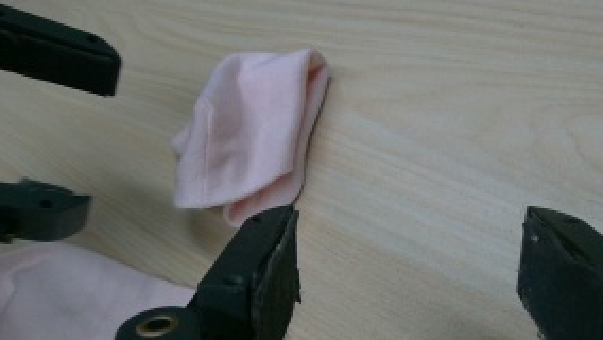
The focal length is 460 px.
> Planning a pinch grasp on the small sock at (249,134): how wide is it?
Approximately 0.053 metres
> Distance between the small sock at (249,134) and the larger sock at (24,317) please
Approximately 0.136 metres
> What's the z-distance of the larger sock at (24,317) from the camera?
Approximately 0.212 metres
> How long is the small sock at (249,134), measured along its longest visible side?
Approximately 0.078 metres
